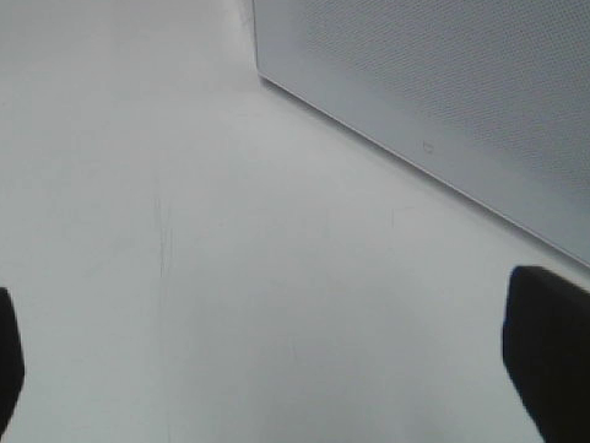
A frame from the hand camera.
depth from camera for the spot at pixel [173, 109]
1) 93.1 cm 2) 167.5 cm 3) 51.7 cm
3) 51.7 cm
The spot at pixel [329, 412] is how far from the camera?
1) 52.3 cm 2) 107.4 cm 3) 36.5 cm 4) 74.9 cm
3) 36.5 cm
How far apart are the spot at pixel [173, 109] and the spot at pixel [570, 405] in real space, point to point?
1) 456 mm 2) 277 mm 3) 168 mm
1) 456 mm
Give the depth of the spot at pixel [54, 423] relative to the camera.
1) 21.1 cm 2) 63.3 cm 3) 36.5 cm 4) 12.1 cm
3) 36.5 cm
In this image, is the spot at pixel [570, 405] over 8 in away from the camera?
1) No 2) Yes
1) No
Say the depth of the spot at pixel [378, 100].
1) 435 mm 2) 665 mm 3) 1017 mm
1) 435 mm
